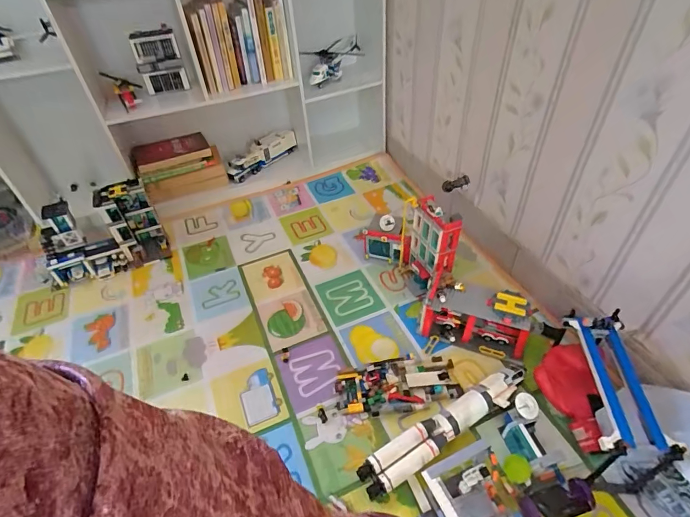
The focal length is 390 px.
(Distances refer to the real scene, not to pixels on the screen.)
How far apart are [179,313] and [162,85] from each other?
802 mm

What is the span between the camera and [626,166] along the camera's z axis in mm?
700

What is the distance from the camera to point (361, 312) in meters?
1.052

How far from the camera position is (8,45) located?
3.742 ft

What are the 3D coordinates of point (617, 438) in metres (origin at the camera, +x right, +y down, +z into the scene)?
(0.426, 0.282, 0.618)

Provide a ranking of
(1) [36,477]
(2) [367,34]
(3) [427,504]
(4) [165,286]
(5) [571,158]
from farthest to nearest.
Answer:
1. (2) [367,34]
2. (4) [165,286]
3. (5) [571,158]
4. (3) [427,504]
5. (1) [36,477]

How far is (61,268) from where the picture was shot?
117.9 cm

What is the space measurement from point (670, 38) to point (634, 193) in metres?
0.249

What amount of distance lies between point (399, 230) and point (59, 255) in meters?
1.024

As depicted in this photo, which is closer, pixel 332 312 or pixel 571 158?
pixel 571 158

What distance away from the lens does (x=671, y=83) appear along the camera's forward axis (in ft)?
1.933

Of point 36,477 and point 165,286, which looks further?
point 165,286

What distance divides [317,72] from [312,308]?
0.775 meters

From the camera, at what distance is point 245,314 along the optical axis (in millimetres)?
1078

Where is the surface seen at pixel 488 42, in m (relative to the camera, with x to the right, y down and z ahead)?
(0.323, -0.485, 0.886)

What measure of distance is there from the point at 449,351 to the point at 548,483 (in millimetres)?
310

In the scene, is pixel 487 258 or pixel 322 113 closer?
pixel 487 258

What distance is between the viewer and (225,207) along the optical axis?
1.429 metres

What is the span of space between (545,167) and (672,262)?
0.304 m

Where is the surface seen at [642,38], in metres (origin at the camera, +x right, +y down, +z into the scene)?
(0.461, -0.340, 0.610)

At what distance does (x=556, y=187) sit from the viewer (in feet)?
2.852

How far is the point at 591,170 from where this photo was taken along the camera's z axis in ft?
2.527

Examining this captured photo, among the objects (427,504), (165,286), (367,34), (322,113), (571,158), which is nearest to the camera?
(427,504)
